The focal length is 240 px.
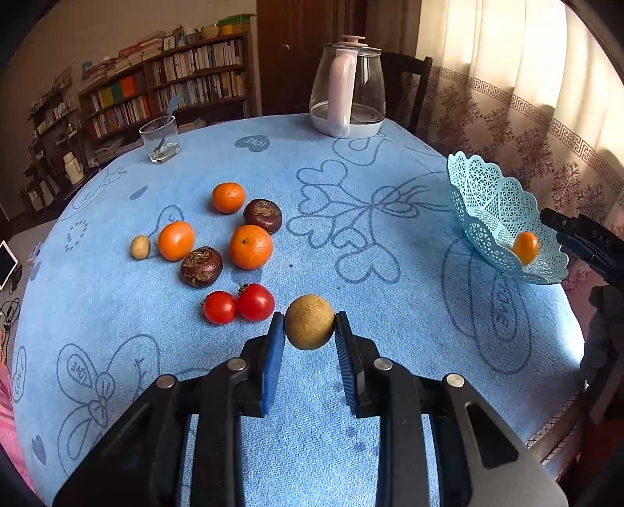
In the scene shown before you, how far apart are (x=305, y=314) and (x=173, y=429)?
0.078 metres

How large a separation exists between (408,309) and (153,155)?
484 mm

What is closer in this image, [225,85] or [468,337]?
[468,337]

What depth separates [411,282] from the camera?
0.684 feet

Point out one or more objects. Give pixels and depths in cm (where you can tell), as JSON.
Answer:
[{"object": "small tan fruit", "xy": [139, 247], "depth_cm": 20.9}, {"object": "dark chair", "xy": [406, 82], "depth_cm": 91.0}, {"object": "round tan-brown fruit", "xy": [310, 322], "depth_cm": 11.0}, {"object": "glass kettle", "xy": [347, 90]}, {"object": "drinking glass", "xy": [160, 140]}, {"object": "blue tablecloth", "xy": [390, 273], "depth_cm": 21.5}]

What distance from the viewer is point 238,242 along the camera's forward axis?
19.9 cm

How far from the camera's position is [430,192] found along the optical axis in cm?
30.3

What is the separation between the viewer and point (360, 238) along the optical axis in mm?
241

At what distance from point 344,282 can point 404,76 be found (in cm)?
124.2

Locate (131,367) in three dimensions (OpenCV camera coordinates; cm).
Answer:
(-15.2, 9.4, 14.5)

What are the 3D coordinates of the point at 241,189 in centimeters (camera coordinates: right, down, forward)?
(-7.7, -7.7, 25.9)

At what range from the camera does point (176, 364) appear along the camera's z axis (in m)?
0.155

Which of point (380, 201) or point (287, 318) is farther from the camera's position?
point (380, 201)

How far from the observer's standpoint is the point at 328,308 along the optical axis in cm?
11.6

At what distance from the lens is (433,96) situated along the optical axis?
0.852 meters

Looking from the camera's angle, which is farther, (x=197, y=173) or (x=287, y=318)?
(x=197, y=173)

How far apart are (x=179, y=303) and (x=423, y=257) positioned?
9.45 inches

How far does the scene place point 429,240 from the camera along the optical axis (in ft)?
0.799
